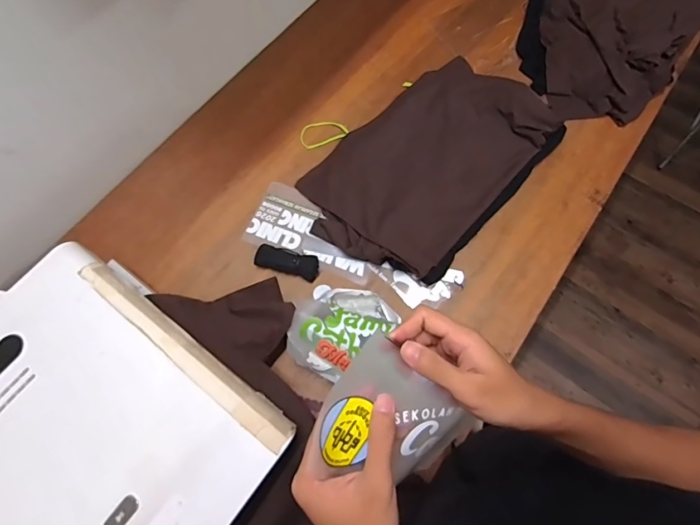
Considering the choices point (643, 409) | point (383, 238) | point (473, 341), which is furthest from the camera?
point (643, 409)

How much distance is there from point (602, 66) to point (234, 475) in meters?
1.065

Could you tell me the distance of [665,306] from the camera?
1526 millimetres

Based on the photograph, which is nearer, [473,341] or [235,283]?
[473,341]

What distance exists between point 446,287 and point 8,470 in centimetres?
72.5

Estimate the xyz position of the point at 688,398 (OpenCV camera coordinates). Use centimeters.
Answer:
(122.0, 48.9, 142.3)

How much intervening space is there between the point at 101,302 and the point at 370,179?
53.3 centimetres

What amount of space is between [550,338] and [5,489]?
151.3cm

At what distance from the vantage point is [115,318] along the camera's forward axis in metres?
0.661

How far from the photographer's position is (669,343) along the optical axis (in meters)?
1.480

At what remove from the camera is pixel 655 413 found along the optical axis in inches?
55.17

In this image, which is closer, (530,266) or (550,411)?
(550,411)

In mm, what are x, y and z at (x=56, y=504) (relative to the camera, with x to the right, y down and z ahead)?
(-382, 315, 591)

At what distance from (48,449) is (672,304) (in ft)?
6.259

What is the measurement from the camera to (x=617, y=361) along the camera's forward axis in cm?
147.4

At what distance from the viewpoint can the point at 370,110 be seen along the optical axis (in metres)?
0.954

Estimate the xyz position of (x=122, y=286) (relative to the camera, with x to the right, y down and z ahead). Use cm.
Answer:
(-36.3, 3.7, 69.4)

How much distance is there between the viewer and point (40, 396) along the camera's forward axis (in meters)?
0.642

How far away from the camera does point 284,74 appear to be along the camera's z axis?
40.19 inches

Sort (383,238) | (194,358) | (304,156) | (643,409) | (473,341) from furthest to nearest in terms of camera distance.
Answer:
(643,409) → (304,156) → (383,238) → (194,358) → (473,341)

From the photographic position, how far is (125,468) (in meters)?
0.599

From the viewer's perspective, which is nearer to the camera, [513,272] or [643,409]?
[513,272]

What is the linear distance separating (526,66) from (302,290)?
0.757 m
